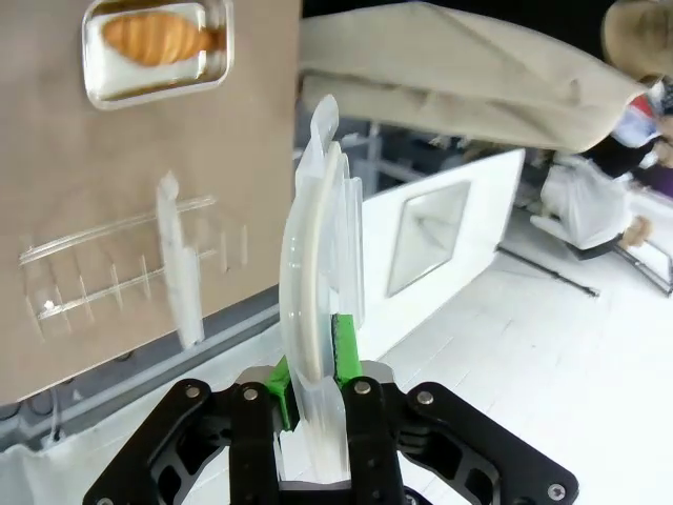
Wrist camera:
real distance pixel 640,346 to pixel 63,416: 319.3 cm
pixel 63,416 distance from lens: 129.6 cm
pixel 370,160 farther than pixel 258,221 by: 139.4 cm
